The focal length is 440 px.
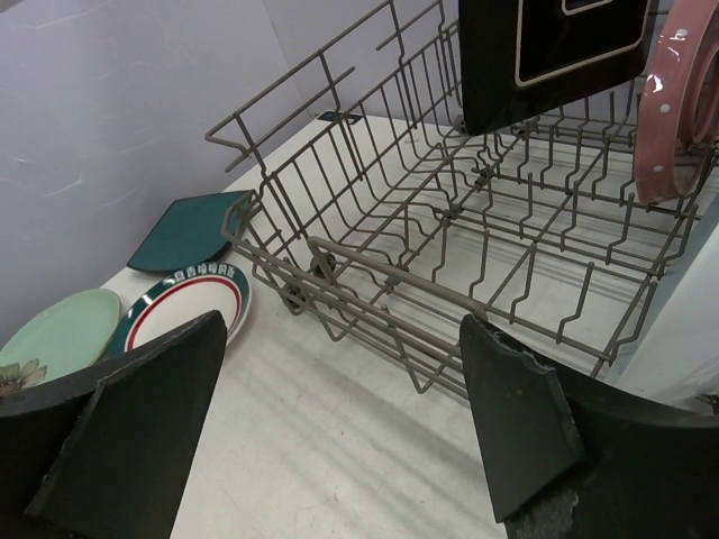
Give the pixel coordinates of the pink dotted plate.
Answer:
[669, 125]

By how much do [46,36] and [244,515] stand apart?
663mm

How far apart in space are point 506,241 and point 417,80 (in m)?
0.374

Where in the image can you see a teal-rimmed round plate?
(185,304)

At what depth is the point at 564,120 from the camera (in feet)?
1.972

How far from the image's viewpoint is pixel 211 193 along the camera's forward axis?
84.5 cm

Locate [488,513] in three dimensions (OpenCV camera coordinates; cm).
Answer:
(9.8, 18.2, 33.4)

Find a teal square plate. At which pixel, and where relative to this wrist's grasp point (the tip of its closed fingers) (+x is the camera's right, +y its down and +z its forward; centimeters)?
(192, 230), offset (-26.4, -9.0, 56.0)

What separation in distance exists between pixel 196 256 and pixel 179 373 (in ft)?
1.901

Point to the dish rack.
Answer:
[449,258]

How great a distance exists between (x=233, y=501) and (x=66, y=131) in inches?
22.81

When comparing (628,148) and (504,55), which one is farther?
(628,148)

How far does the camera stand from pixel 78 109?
2.116 ft

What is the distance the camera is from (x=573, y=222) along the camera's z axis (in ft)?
1.532

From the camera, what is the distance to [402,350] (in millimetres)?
340

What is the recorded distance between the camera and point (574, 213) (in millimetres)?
474

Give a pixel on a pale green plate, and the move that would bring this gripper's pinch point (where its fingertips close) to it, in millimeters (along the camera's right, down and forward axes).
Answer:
(56, 338), offset (-436, 75, 485)

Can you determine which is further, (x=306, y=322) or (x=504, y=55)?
(x=306, y=322)

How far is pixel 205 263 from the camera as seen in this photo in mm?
633

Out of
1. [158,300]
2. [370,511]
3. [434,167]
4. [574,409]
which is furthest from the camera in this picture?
[434,167]

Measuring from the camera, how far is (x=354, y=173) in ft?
2.369

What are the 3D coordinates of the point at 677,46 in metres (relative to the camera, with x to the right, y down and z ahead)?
(0.234, -0.168, 0.320)
